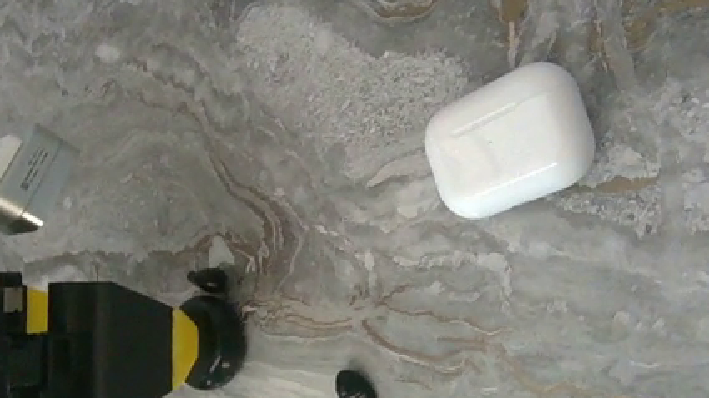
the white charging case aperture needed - 2.2 inches
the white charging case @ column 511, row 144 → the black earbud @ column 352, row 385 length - 5.0 inches
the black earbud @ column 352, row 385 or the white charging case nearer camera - the white charging case
